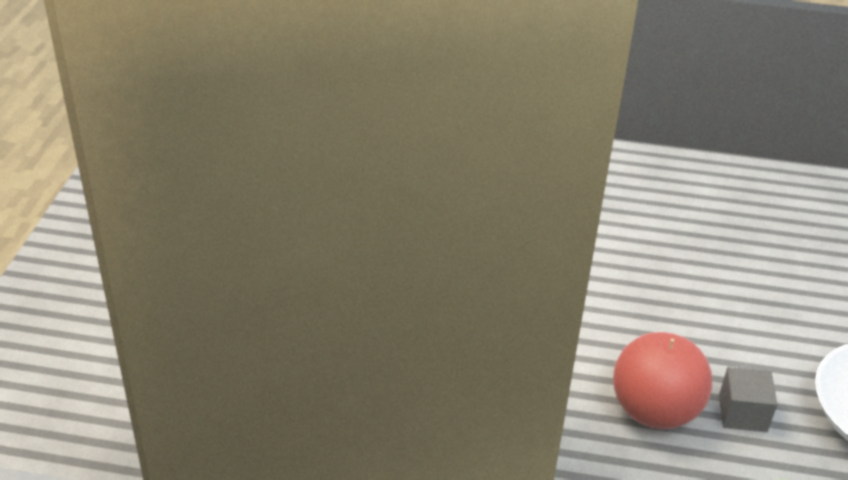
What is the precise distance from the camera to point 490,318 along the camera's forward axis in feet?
1.934

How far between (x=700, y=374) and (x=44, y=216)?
2.193 ft

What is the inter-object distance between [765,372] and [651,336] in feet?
0.354

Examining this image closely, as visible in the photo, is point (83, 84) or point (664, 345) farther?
point (664, 345)

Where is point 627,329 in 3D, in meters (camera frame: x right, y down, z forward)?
(0.190, 0.084, 1.048)

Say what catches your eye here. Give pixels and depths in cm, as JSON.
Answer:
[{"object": "block", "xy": [747, 399], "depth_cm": 93.5}]

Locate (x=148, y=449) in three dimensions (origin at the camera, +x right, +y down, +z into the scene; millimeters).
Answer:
(-154, 117, 626)

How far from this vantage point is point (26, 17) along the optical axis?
2866 millimetres

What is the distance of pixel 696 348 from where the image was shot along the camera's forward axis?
93.5cm

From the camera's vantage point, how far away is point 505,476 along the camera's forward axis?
0.679 metres

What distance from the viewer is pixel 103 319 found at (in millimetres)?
1035

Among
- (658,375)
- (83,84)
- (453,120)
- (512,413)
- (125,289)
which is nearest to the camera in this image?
(83,84)

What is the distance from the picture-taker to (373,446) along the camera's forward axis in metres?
0.647

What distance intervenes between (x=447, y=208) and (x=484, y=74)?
2.98 inches

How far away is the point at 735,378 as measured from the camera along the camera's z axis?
3.126 ft

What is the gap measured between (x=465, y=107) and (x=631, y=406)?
1.624ft

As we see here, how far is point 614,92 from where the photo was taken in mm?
505
